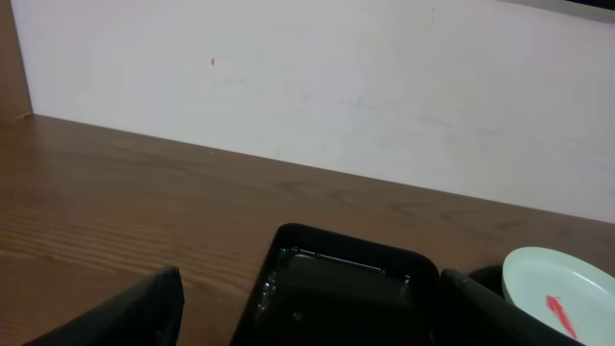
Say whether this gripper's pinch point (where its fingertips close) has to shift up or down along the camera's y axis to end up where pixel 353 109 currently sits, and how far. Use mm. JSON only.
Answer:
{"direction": "up", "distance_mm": 144}

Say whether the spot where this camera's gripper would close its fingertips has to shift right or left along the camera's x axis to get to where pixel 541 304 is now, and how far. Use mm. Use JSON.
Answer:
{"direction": "right", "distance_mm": 277}

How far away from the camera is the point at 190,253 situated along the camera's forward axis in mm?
356

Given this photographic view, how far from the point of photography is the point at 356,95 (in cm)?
53.0

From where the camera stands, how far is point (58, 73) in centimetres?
55.0

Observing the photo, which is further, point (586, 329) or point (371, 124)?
point (371, 124)

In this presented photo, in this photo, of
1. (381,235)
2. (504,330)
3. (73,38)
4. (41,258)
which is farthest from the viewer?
(73,38)

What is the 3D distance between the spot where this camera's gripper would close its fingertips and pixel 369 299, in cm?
26.4

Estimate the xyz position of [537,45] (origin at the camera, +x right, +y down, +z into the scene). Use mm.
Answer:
(357, -198, 480)

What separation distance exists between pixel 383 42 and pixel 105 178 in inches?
18.56

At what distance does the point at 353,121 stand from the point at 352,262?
0.274 m

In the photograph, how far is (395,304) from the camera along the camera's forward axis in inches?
13.03

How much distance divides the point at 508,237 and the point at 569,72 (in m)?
0.282

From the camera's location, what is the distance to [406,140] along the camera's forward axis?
561mm

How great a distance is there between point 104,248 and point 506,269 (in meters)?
0.478

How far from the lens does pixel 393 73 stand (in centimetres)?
51.2

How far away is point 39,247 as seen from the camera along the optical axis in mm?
322

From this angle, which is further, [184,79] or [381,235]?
[184,79]

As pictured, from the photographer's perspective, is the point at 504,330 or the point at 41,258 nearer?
the point at 504,330

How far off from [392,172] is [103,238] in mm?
466

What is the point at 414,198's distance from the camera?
22.24 inches

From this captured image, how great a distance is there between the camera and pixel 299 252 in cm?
36.5

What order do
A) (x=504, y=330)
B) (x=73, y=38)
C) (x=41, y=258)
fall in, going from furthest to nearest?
(x=73, y=38) > (x=41, y=258) > (x=504, y=330)

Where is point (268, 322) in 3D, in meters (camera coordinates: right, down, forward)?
(-0.037, 0.138, 0.287)

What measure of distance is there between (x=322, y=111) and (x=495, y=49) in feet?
0.951

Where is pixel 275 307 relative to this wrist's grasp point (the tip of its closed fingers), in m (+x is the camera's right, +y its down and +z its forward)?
(-0.031, 0.097, 0.208)

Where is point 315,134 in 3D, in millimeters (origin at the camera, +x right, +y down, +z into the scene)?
(13, -70, 565)
